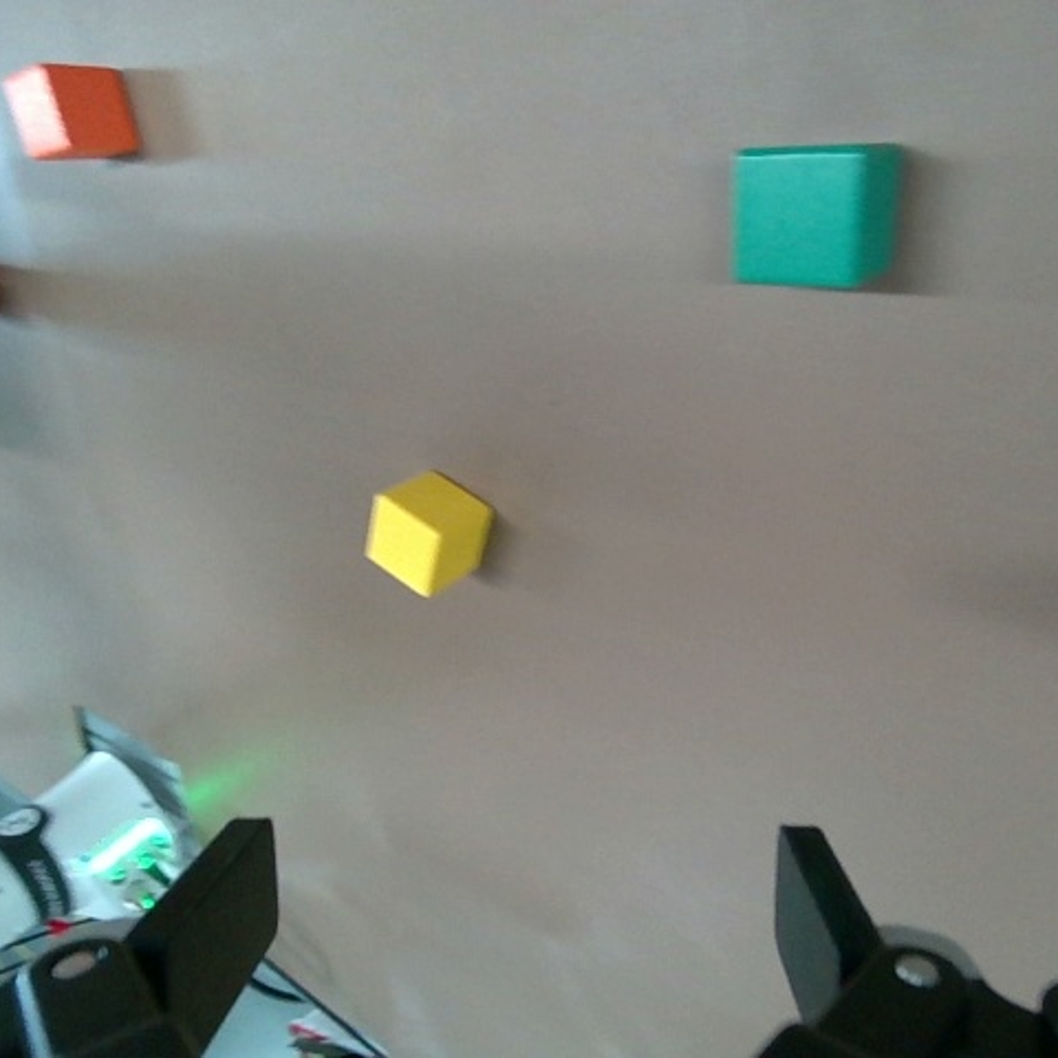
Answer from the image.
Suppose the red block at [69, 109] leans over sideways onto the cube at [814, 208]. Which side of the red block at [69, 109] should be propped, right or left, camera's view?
Right.
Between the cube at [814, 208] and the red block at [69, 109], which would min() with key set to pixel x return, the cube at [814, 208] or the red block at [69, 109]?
The red block.
